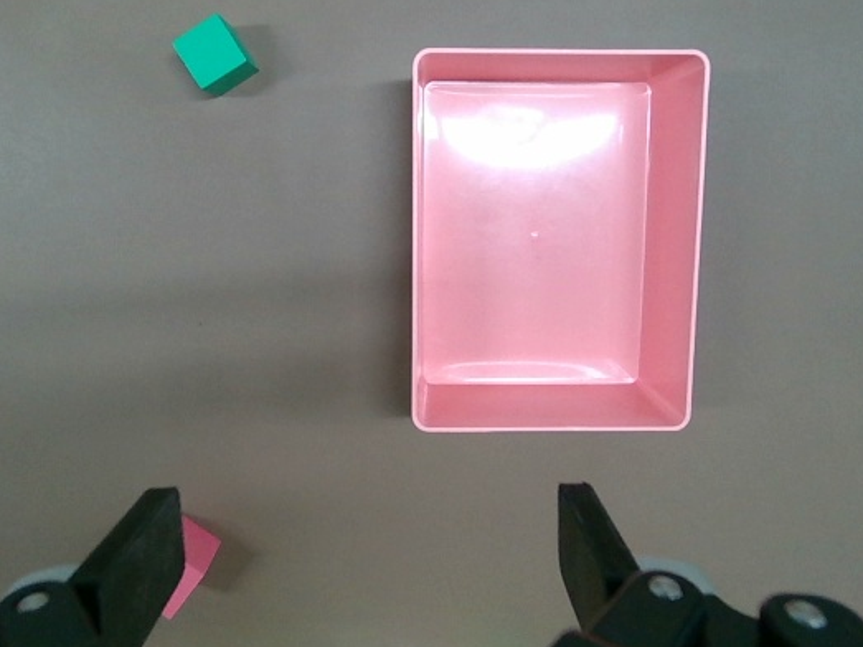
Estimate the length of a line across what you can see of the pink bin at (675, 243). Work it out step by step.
Real size ≈ 32.8 cm
Edge pixels: (559, 430), (561, 52)
Size in the image = sqrt((561 - 559)^2 + (430 - 52)^2) = 378 px
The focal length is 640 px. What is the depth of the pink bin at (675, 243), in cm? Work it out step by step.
Depth = focal length * real size / size in the image = 640 * 32.8 / 378 = 55.5 cm
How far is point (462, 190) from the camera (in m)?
0.62
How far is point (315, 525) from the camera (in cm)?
67.1
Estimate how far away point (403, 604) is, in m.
0.68
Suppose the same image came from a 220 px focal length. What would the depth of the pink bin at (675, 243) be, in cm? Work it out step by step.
Depth = focal length * real size / size in the image = 220 * 32.8 / 378 = 19.1 cm
